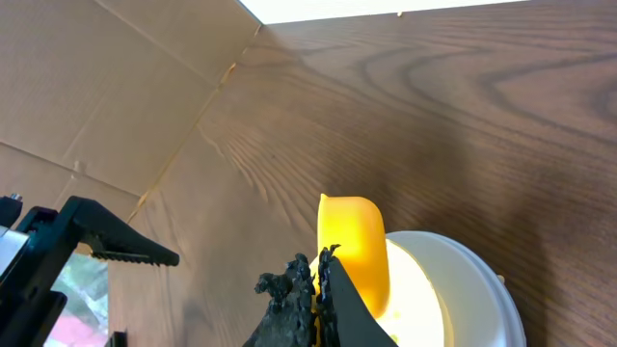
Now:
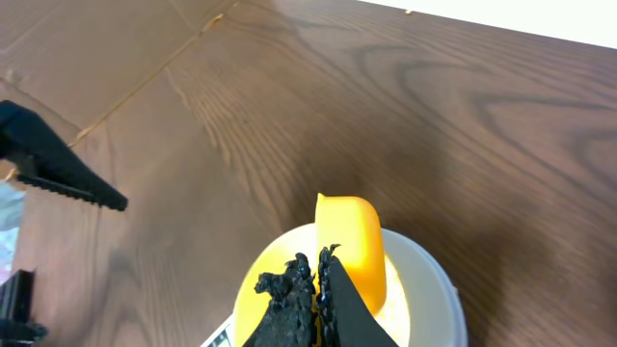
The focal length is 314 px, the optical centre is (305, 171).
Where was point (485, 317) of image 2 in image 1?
[539, 301]
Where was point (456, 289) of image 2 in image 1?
[502, 278]
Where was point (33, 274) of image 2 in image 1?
[125, 333]
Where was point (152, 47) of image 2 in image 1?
[182, 110]
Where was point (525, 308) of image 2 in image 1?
[581, 284]
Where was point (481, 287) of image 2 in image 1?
[528, 270]
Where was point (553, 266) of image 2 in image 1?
[601, 234]
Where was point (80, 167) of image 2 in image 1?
[135, 236]
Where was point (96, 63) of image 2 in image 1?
[140, 136]
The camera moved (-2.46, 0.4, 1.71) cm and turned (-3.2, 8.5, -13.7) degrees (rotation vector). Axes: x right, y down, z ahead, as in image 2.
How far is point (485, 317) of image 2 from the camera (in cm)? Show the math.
Match in image 1: (539, 301)
Lens distortion: small
With the camera's turn undone = (539, 301) rotated by (3.2, -8.5, 13.7) degrees = (439, 312)
Shift in x = 439 - 485 = -46 px
Pixels from centre = 439 - 305 = 134 px
Depth = (focal length * move right - pixels from centre * move ahead) / shift = (314 * (-2.46) - 134 * 1.71) / (-46) = (-772.44 - 229.14) / (-46) = -1001.58 / (-46) = 21.8 cm
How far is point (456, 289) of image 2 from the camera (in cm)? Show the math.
Match in image 1: (502, 278)
Lens distortion: small
With the camera's turn undone = (502, 278) rotated by (3.2, -8.5, 13.7) degrees = (414, 287)
Shift in x = 414 - 456 = -42 px
Pixels from centre = 414 - 305 = 109 px
Depth = (focal length * move right - pixels from centre * move ahead) / shift = (314 * (-2.46) - 109 * 1.71) / (-42) = (-772.44 - 186.39) / (-42) = -958.83 / (-42) = 22.8 cm
